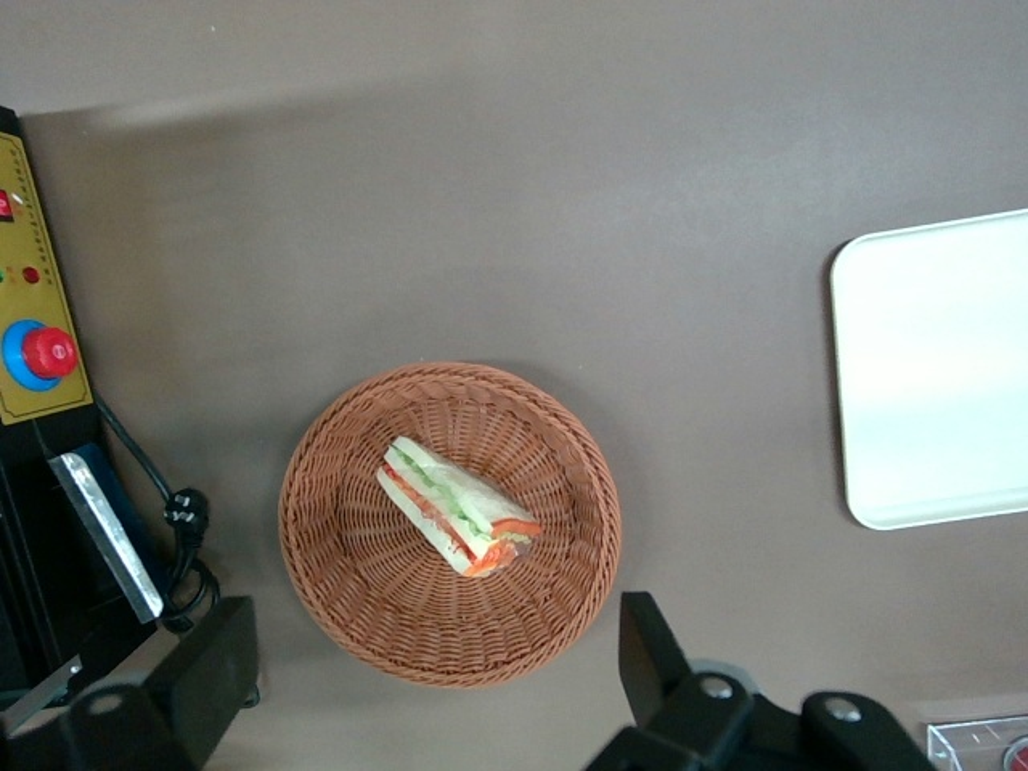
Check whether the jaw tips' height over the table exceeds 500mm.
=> No.
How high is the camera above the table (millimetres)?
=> 556mm.
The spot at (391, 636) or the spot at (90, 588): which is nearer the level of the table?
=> The spot at (391, 636).
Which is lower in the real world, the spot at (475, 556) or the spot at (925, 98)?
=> The spot at (925, 98).
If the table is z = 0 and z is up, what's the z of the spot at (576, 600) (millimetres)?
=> 39mm.
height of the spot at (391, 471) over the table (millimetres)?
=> 31mm.
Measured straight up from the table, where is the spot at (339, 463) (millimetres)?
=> 26mm.
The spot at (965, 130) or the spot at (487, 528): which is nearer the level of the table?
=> The spot at (965, 130).
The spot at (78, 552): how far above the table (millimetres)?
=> 95mm.
